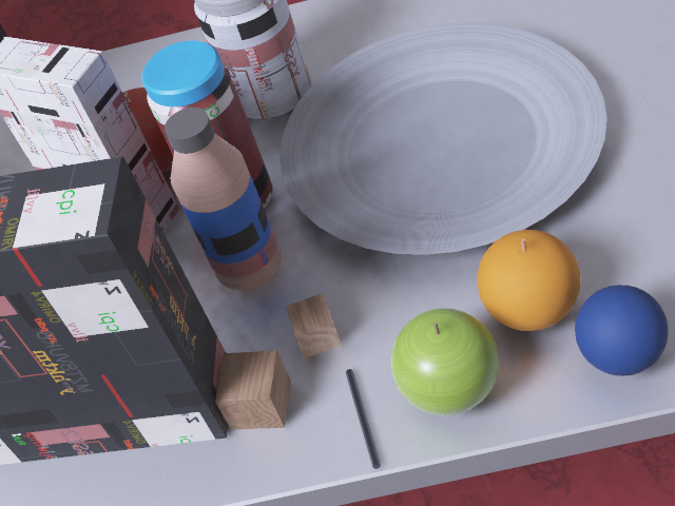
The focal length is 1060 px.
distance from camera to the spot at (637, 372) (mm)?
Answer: 646 mm
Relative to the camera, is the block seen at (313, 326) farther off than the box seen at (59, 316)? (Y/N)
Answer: Y
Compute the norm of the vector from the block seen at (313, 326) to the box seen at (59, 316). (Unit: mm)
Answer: 181 mm
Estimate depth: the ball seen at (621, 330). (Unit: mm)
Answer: 629 mm
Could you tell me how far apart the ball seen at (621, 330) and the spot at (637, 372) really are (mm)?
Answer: 35 mm
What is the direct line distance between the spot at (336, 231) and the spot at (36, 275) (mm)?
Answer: 259 mm
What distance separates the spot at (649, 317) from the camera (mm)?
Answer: 631 mm
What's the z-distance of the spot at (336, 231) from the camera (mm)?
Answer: 772 mm
